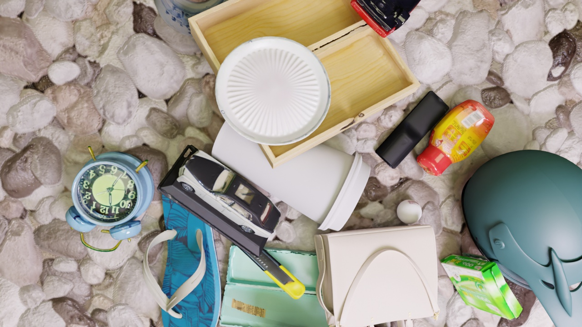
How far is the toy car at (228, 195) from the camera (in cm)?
62.4
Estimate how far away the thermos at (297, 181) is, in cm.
64.0
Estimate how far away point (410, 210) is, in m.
0.675
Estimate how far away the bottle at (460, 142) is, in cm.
68.7
